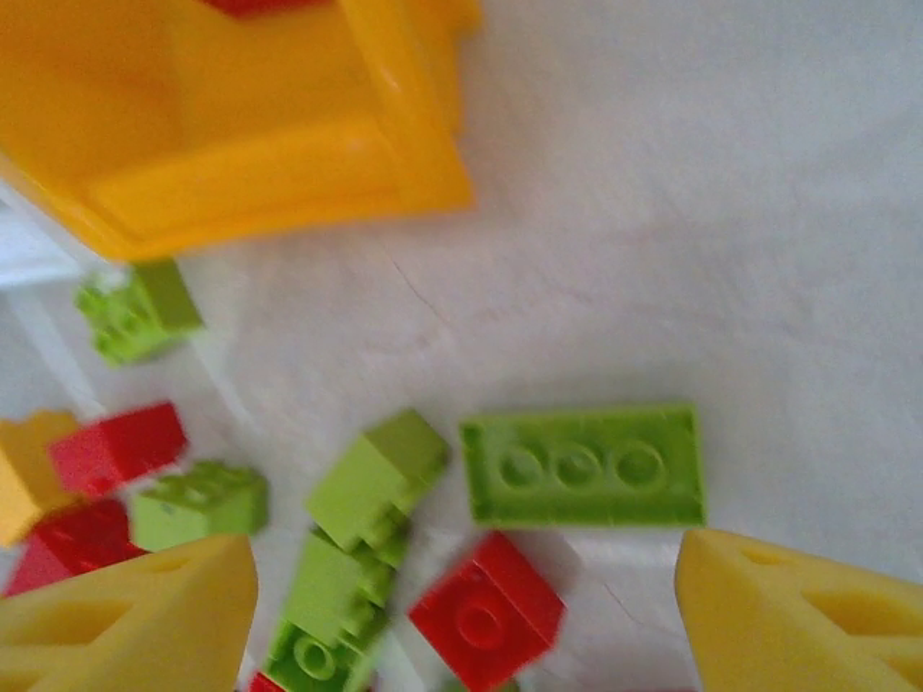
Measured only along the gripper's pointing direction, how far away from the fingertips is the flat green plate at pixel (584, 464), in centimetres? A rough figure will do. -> 6 centimetres
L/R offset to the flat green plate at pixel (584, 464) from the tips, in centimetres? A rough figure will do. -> 3 centimetres to the right
